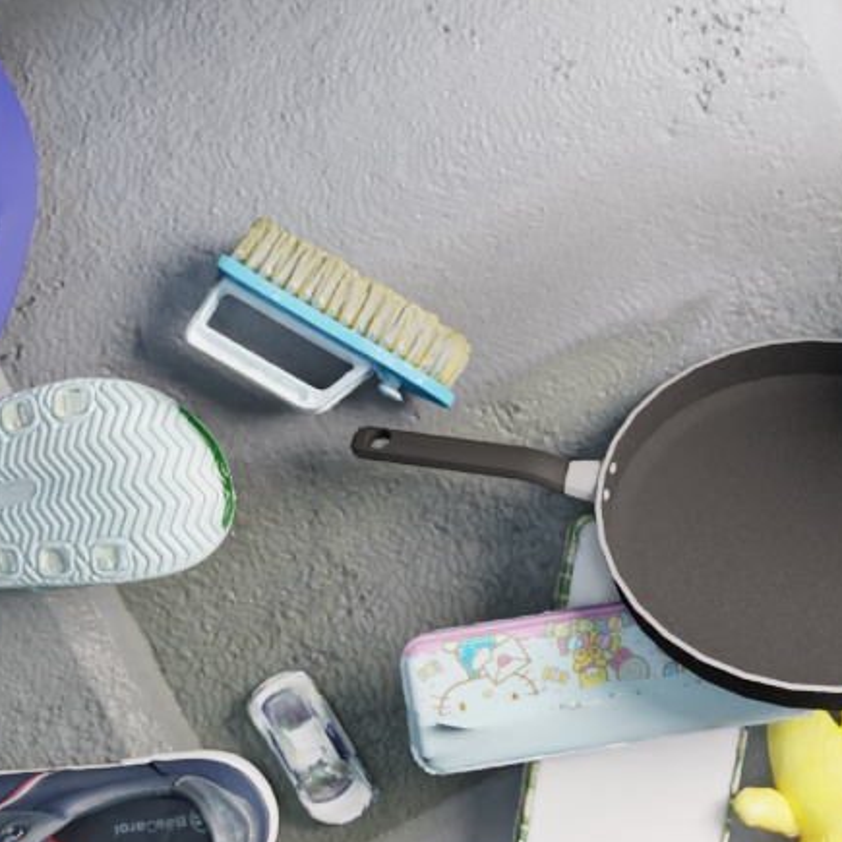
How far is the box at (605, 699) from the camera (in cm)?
90.6
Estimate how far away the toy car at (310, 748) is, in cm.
95.5
